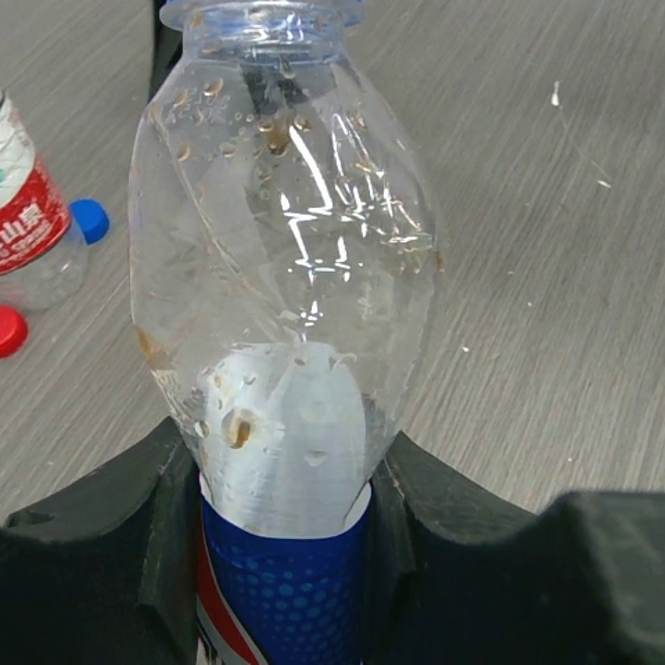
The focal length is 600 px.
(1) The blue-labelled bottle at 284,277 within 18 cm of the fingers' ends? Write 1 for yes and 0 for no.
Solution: 1
